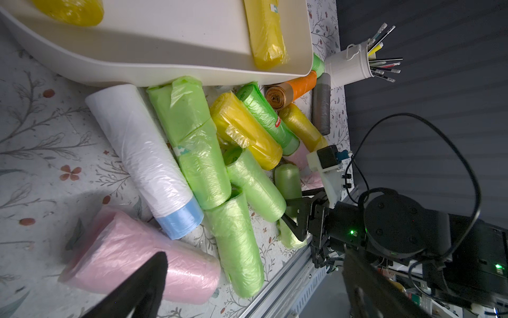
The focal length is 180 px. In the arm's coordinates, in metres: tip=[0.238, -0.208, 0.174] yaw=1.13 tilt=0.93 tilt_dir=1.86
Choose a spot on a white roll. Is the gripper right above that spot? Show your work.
White roll: at (142, 154)
Spot straight below the gripper: (170, 221)
Gap right in the picture ~ -0.028 m
Gap up in the picture ~ 0.060 m
Picture right, in the arm's axes = (cos(yaw), sin(yaw)) = (cos(1.13), sin(1.13)) = (0.427, 0.904)
Picture up, in the arm's axes = (-sin(yaw), cos(yaw)) = (-0.904, 0.427)
Move = gap right * picture right + gap up * picture up = -0.028 * (0.427, 0.904) + 0.060 * (-0.904, 0.427) = (-0.066, 0.000) m
New position = tip + move = (0.238, -0.208) + (-0.066, 0.000) = (0.172, -0.208) m
Length of the move = sqrt((-0.066)**2 + 0.000**2) = 0.066 m
Lined up (within 0.02 m)? 0.066 >= 0.02, so no
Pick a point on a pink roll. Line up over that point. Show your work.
Pink roll: at (132, 253)
Spot straight below the gripper: (170, 221)
Gap right in the picture ~ -0.032 m
Gap up in the picture ~ -0.021 m
Picture right, in the arm's axes = (cos(yaw), sin(yaw)) = (cos(1.13), sin(1.13)) = (0.427, 0.904)
Picture up, in the arm's axes = (-sin(yaw), cos(yaw)) = (-0.904, 0.427)
Move = gap right * picture right + gap up * picture up = -0.032 * (0.427, 0.904) + (-0.021) * (-0.904, 0.427) = (0.005, -0.038) m
New position = tip + move = (0.238, -0.208) + (0.005, -0.038) = (0.243, -0.246) m
Length of the move = sqrt(0.005**2 + (-0.038)**2) = 0.038 m
Lined up to begin with (within 0.02 m)? 0.038 >= 0.02, so no
